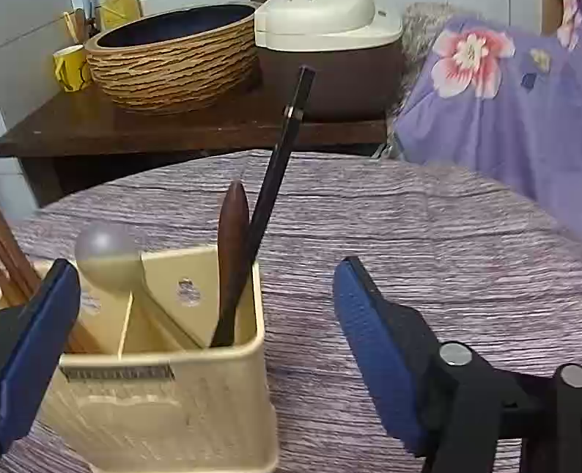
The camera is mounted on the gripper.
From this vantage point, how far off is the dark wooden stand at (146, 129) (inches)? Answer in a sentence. The dark wooden stand at (146, 129) sits 29.5 inches from the camera.
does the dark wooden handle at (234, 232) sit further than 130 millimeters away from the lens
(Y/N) Y.
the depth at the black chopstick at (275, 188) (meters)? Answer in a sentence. From the lens, the black chopstick at (275, 188) is about 0.207 meters away.
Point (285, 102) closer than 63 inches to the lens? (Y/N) Y.
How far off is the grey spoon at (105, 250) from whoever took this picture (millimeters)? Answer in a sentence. The estimated depth of the grey spoon at (105, 250) from the camera is 223 millimeters.
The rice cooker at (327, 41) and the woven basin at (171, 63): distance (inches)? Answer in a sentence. The distance separating the rice cooker at (327, 41) and the woven basin at (171, 63) is roughly 10.9 inches.
